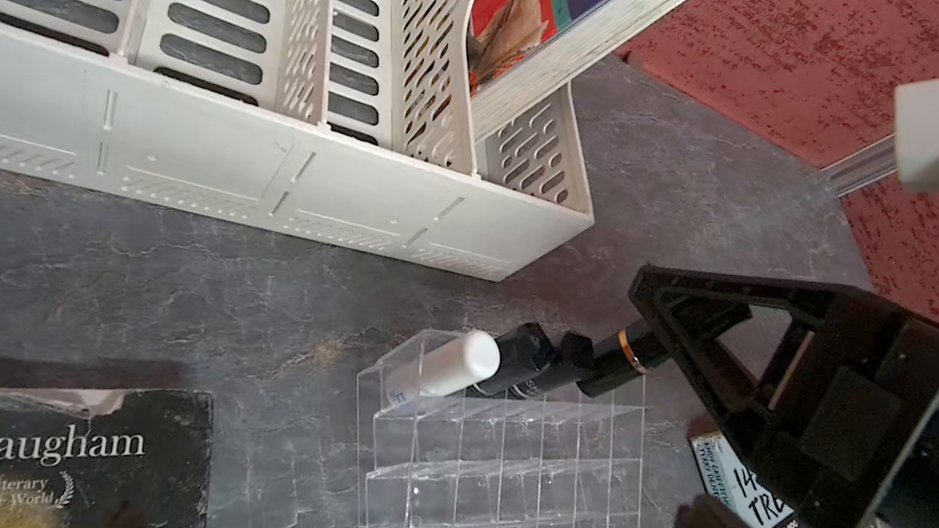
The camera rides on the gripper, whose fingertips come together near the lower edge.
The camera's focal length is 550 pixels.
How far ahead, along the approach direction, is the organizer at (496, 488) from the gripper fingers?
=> 147 mm.
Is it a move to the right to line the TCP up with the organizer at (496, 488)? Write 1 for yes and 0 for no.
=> 1
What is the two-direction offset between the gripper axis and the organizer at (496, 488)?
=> Right by 47 mm, down by 178 mm.
